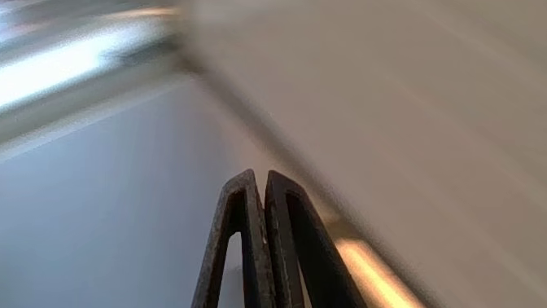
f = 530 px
Roughly how far is the spot at (87, 67) from the spot at (0, 127) in the actual scene? Answer: about 12.4 cm
Check: the spot at (1, 55) nearer than 90 cm to camera? Answer: yes
distance from camera to the spot at (110, 67)? Answer: about 63.1 cm
